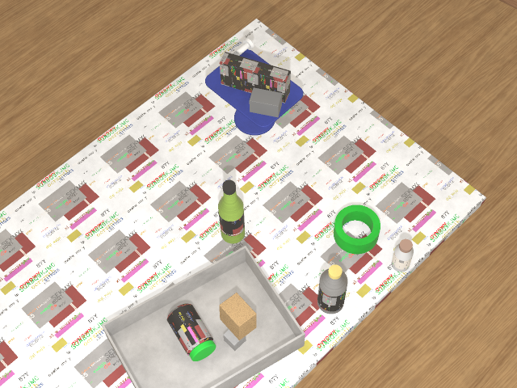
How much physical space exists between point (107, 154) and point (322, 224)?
594 millimetres

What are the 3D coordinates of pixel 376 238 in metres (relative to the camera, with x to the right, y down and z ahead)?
(0.286, 0.106, 2.100)

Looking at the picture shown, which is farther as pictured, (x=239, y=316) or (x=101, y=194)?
(x=101, y=194)

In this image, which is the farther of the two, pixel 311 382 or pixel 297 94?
pixel 311 382

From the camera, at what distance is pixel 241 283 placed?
6.843 ft

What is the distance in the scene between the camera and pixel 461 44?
3.497 m

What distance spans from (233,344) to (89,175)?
609mm

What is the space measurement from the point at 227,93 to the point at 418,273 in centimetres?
114.8

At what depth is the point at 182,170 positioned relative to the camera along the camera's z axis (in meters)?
2.251

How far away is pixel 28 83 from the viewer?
3426mm

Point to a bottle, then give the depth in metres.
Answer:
[332,289], 1.937 metres

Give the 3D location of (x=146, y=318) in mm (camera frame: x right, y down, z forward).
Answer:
(-263, 292, 2044)

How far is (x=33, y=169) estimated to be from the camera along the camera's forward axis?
322.6 centimetres

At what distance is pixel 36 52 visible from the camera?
350.5 centimetres

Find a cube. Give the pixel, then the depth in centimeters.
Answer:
(233, 340), 197.5 centimeters

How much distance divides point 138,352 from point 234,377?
0.248 m

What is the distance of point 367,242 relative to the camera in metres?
2.085

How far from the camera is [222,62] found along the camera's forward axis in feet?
7.000

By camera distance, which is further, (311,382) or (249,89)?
(311,382)
